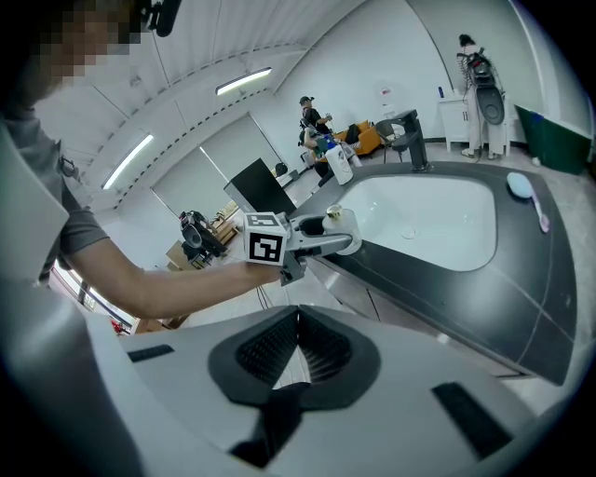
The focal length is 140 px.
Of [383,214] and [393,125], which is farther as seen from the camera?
[393,125]

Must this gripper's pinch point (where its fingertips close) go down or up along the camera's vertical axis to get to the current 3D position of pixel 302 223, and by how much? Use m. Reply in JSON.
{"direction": "up", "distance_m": 0.079}

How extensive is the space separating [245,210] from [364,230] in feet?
3.78

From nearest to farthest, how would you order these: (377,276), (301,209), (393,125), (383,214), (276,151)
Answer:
(377,276) < (383,214) < (301,209) < (393,125) < (276,151)

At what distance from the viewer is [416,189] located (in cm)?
34.4

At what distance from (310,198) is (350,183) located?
0.599 feet

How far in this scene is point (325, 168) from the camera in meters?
2.10

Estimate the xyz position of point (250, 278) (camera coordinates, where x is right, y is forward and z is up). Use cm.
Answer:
(-9.7, 26.8, -8.6)

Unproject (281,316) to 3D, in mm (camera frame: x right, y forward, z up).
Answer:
(-12, 88, -55)

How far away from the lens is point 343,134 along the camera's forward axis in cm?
266.5

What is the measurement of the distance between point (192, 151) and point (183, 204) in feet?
4.67

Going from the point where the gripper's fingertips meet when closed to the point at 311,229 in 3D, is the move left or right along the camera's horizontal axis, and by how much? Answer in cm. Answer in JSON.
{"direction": "right", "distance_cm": 3.4}

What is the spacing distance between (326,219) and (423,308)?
0.732 feet

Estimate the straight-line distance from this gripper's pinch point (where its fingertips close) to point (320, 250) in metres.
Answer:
0.14

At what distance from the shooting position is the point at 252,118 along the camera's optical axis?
329.0 cm

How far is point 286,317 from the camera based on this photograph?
9.0 cm

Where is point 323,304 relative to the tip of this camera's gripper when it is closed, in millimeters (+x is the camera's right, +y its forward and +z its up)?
(192, 897, -472)

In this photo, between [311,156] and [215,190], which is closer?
[215,190]

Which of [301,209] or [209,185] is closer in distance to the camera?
[301,209]

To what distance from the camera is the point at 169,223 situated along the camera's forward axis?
2.93 meters

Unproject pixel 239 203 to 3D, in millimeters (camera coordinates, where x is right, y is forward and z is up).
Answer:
(-563, 1256, 302)

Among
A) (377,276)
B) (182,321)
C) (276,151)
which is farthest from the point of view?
(276,151)

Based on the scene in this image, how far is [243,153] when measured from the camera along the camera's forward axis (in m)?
3.51

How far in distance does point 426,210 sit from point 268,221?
44.8 centimetres

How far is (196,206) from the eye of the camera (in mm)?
3281

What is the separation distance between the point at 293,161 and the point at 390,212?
14.541 feet

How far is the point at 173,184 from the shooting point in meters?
2.82
